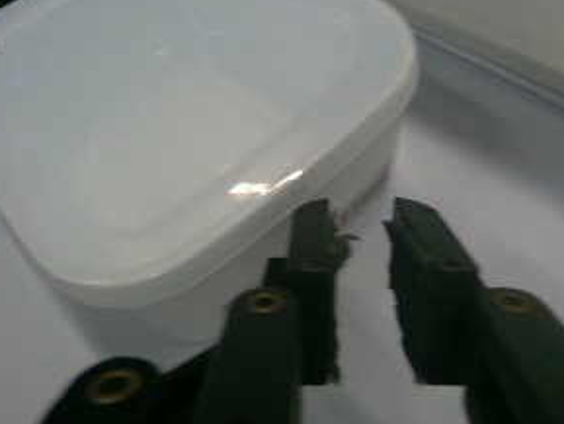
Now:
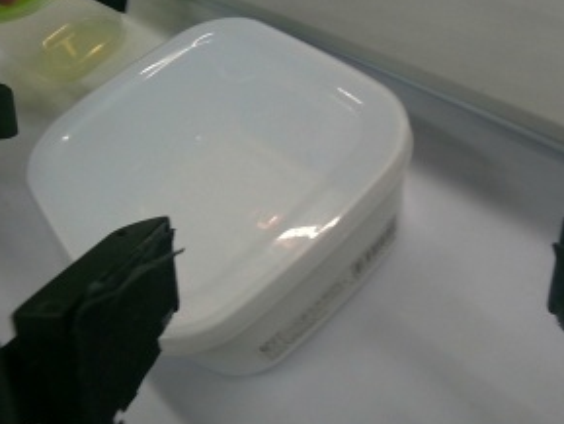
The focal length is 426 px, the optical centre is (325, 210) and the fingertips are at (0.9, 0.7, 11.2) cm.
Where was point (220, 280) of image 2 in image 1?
[169, 220]
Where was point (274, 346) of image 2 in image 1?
[235, 308]
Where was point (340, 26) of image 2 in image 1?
out of view
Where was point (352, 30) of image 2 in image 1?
out of view
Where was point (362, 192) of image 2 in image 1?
[348, 128]
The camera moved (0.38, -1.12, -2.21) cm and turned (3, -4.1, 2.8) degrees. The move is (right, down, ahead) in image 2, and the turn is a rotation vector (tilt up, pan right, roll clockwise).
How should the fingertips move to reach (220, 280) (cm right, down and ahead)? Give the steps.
In image 1: (169, 220)
Lens distortion: small
Without the rotation = (169, 220) rotated by (-3, 4.1, -2.8) degrees = (204, 249)
Shift in y = 249 - 280 = -31 px
Pixels from centre = 249 - 210 = 39 px
Depth = (focal length * move down - pixels from centre * move ahead) / shift = (426 * (-1.12) - 39 * (-2.21)) / (-31) = (-477.12 - (-86.19)) / (-31) = -390.93 / (-31) = 12.6 cm
Right of the camera = (x - centre x) * depth / focal length = (220 - 325) * 12.6 / 426 = -3.1 cm
Down from the camera = (y - centre y) * depth / focal length = (280 - 210) * 12.6 / 426 = 2.1 cm
Offset = (right, down, depth) - fingertips = (-3.1, 2.1, 12.6) - (0.9, 0.7, 11.2) = (-4.0, 1.4, 1.4) cm
Would the fingertips close on that exact spot? maybe
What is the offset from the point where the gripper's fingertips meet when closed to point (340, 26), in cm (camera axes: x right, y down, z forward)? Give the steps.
In image 1: out of view, so can't triangulate
Estimated depth ≈ 24.8 cm
Right of the camera = (x - centre x) * depth / focal length = (340 - 325) * 24.8 / 426 = 0.9 cm
Down from the camera = (y - centre y) * depth / focal length = (26 - 210) * 24.8 / 426 = -10.7 cm
Offset = (right, down, depth) - fingertips = (0.9, -10.7, 24.8) - (0.9, 0.7, 11.2) = (0.0, -11.4, 13.6) cm
Would the fingertips close on that exact spot? no
